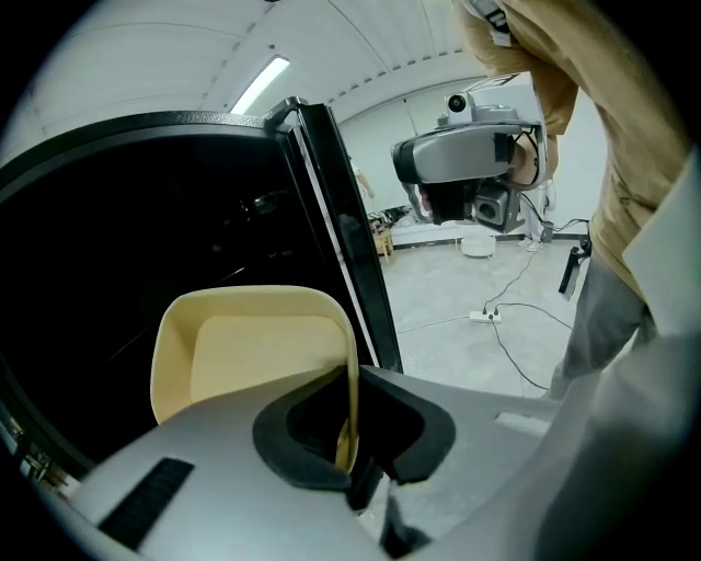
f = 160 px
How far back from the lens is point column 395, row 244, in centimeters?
298.4 cm
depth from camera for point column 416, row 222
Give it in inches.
103.6 in
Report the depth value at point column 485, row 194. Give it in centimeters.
13.9 cm
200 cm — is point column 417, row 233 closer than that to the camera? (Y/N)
N
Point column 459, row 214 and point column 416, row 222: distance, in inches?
112.3 in
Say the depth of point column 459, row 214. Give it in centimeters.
15.8 cm
